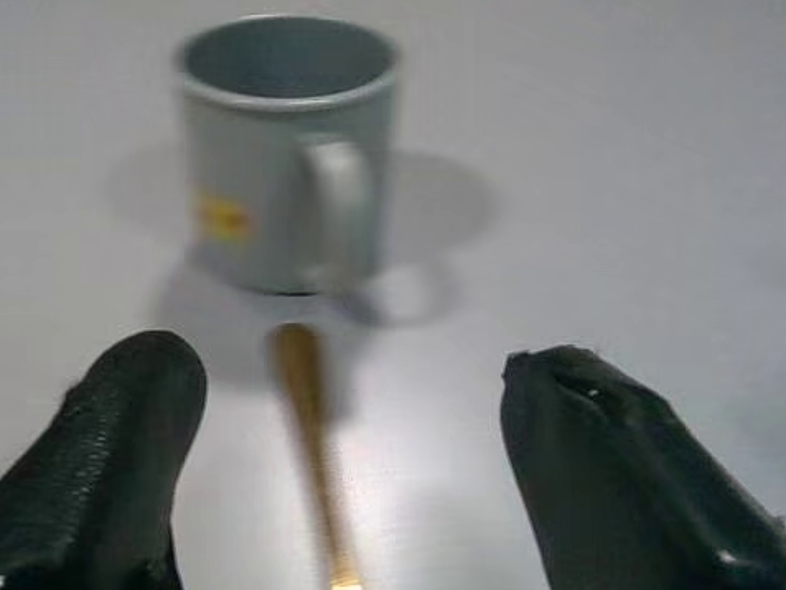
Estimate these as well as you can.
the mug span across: 68 mm.
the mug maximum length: 107 mm.
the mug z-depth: 205 mm.
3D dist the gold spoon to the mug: 99 mm.
